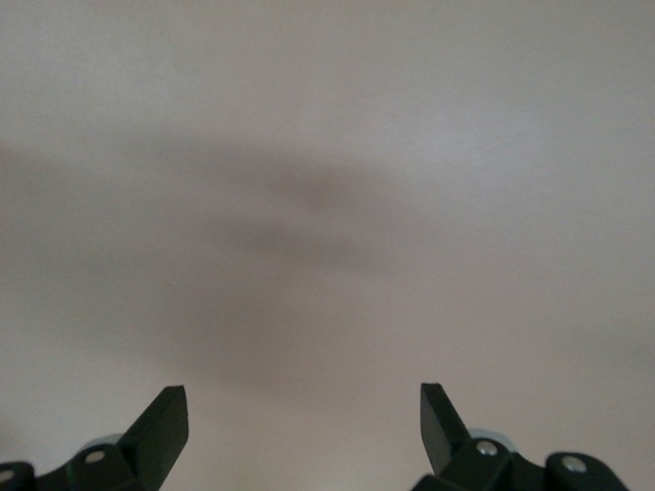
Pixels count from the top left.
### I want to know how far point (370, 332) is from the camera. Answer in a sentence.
Point (370, 332) sits 48.1 centimetres from the camera.

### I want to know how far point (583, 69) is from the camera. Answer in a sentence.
Point (583, 69) sits 38.3 centimetres from the camera.

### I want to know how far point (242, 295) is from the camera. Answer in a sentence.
Point (242, 295) sits 49.3 centimetres from the camera.

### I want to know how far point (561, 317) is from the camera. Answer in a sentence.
Point (561, 317) sits 44.3 centimetres from the camera.

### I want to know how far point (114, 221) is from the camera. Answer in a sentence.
Point (114, 221) sits 49.4 centimetres from the camera.

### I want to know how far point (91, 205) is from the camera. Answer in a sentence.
Point (91, 205) sits 49.4 centimetres from the camera.

